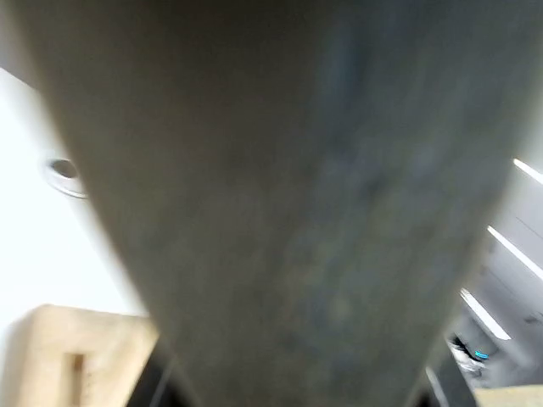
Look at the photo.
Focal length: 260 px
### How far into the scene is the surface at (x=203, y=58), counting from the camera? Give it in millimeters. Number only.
40

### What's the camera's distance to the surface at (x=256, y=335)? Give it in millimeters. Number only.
53

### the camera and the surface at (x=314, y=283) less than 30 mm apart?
No

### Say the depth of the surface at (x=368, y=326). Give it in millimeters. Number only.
53

